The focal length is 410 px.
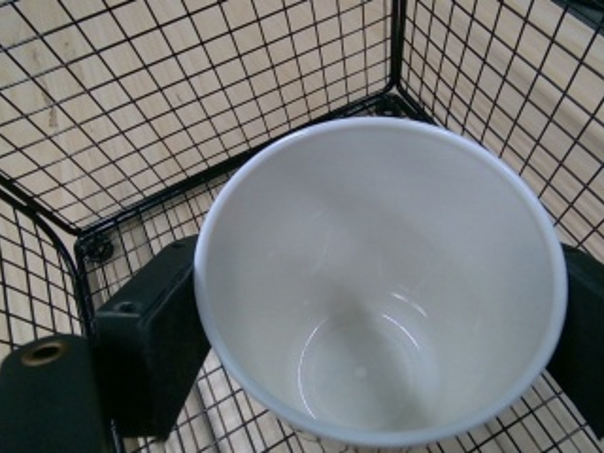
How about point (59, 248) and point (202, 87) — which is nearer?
point (59, 248)

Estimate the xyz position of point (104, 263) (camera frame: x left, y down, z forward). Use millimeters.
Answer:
(101, 19, 217)

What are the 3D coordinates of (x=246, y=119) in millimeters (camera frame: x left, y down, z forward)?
(34, -66, 258)

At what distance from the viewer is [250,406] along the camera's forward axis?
17.5 cm

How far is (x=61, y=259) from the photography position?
22.8 cm

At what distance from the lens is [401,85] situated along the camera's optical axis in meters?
0.240

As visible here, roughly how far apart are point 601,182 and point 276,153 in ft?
0.649

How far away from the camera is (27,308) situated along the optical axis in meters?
0.216

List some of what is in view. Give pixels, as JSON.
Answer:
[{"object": "cup", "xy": [380, 284]}]

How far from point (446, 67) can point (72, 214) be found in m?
0.242

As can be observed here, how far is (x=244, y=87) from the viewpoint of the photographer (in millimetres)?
272

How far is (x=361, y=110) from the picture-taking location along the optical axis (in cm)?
24.1

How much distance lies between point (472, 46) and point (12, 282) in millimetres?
305

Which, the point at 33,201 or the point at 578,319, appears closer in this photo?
the point at 578,319

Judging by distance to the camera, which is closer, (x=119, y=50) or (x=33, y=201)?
(x=33, y=201)

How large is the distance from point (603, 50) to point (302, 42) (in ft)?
0.631

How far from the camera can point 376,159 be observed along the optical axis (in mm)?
82

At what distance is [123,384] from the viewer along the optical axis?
5.4cm
